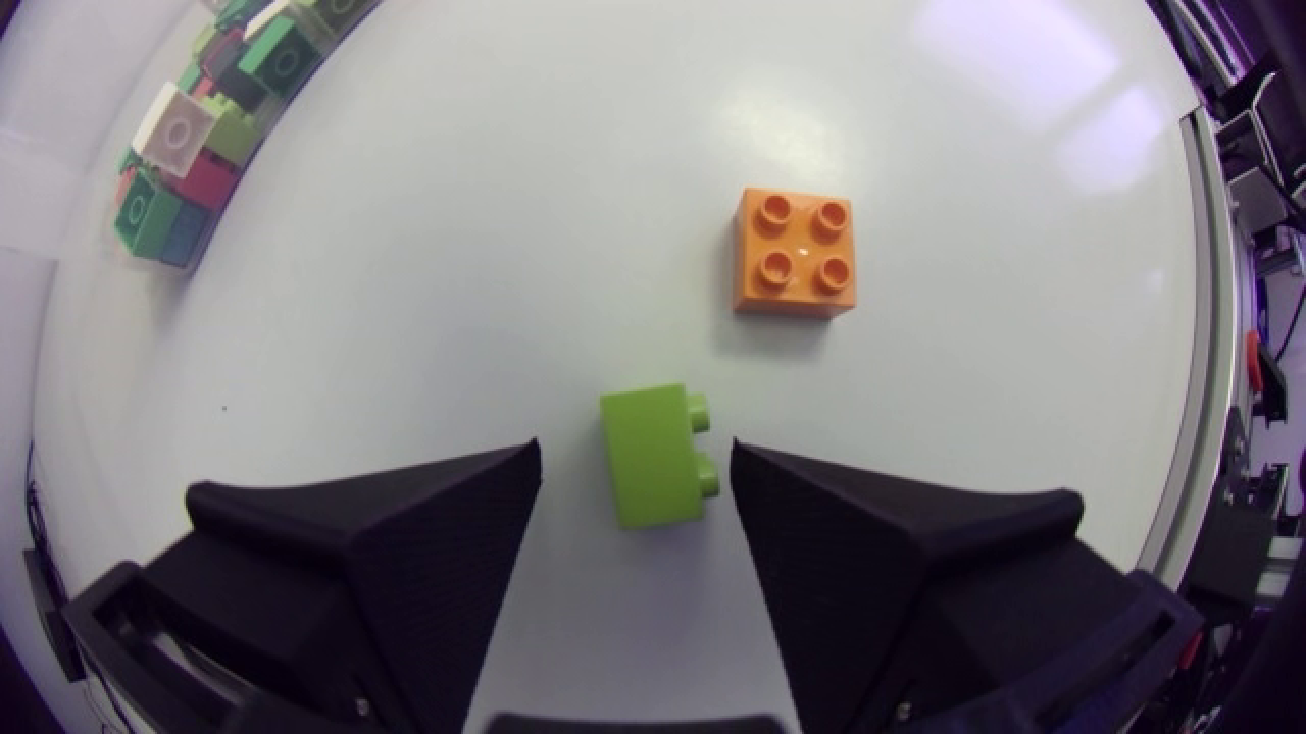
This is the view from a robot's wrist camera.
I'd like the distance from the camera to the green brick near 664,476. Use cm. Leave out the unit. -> 10.0
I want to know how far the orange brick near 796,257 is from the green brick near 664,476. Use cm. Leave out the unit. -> 6.6
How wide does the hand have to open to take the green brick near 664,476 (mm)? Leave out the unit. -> 19
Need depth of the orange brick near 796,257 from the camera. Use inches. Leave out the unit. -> 4.6
